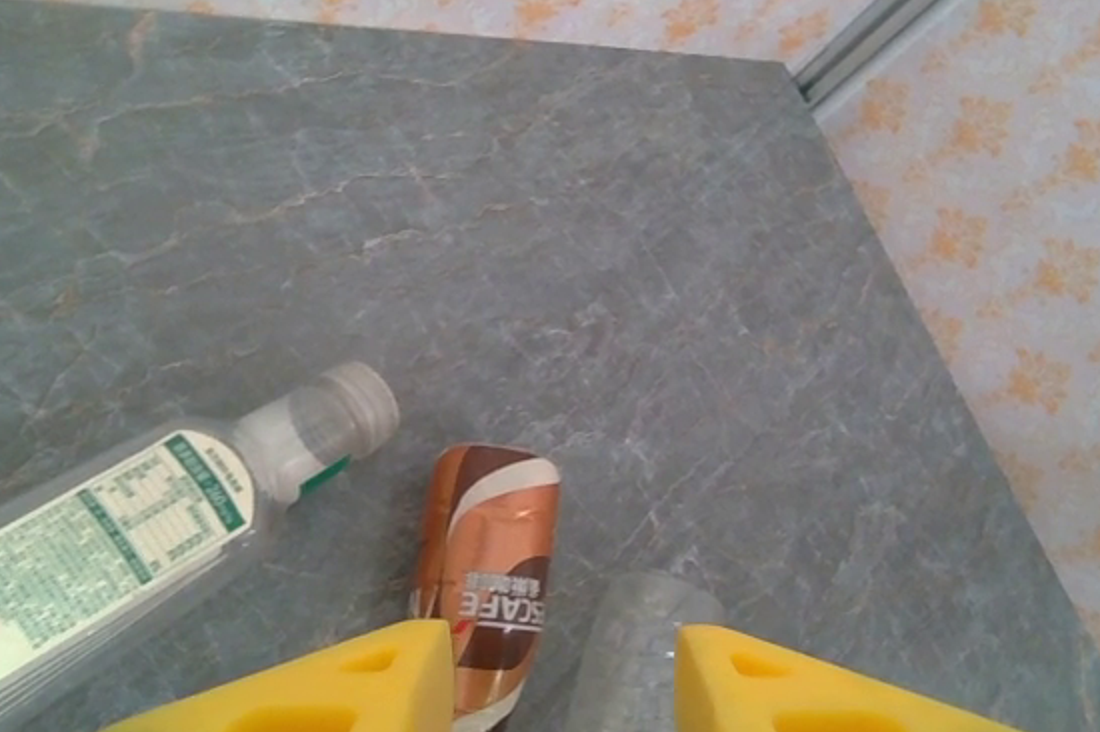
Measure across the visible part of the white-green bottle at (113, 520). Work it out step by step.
Physical size: about 5.8 cm
Opposite edges: (79, 469), (176, 613)
Apparent size = sqrt((176 - 79)^2 + (613 - 469)^2) = 174 px
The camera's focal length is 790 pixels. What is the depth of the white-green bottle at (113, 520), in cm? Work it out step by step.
Depth = focal length * physical size / apparent size = 790 * 5.8 / 174 = 26.3 cm
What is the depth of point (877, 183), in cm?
74.4
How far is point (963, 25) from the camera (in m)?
0.658
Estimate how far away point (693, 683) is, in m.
0.082
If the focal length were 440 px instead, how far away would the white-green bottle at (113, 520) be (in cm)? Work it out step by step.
Depth = focal length * physical size / apparent size = 440 * 5.8 / 174 = 14.7 cm
